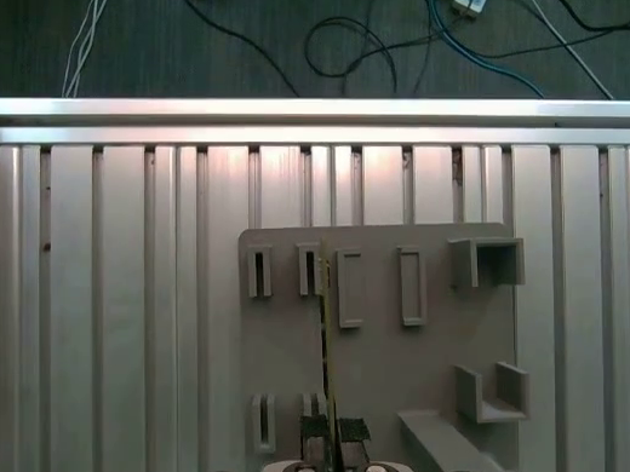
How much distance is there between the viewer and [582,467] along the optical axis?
1.223 feet

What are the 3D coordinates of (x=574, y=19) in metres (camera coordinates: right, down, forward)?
(0.689, -0.573, 1.305)

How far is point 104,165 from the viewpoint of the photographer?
36.5 centimetres

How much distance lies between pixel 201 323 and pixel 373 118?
20.8cm

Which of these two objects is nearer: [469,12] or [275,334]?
[275,334]

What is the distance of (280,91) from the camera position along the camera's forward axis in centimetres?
123.4

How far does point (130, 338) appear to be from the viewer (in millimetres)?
356

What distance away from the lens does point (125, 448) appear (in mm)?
350

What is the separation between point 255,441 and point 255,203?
0.573ft

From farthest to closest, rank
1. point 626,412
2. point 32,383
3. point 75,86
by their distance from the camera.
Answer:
point 75,86, point 626,412, point 32,383

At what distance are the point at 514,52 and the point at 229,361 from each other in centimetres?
123.7

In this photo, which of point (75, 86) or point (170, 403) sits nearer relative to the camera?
point (170, 403)

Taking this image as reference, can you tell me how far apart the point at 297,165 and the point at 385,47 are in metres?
1.00

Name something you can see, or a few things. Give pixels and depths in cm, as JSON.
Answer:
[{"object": "floor", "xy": [38, 32], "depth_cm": 121.0}, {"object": "grey fixture plate", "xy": [383, 364], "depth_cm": 36.1}, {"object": "slatted bench", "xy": [98, 321], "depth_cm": 35.8}]

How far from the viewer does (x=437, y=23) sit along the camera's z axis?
4.169ft

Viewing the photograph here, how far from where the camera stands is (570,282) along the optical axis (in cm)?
38.2

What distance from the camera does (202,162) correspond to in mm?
377

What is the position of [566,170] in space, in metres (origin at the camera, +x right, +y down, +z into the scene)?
(0.200, -0.052, 0.388)
